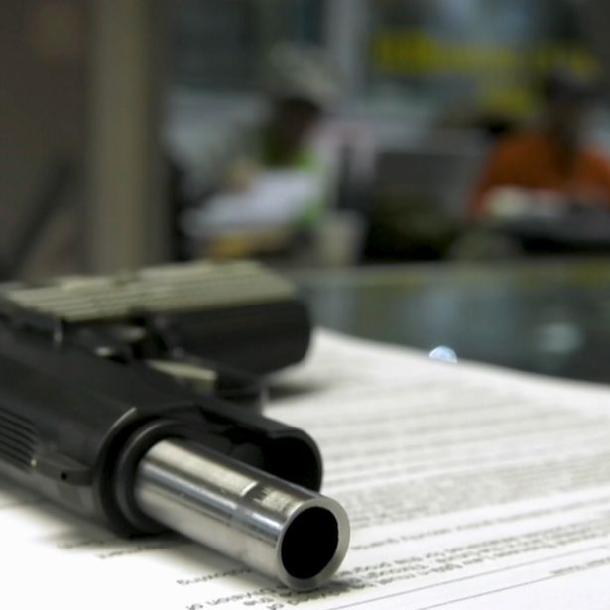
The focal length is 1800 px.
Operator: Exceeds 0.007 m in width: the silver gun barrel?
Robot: Yes.
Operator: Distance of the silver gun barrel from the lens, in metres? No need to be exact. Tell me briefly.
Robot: 0.35 m, roughly.
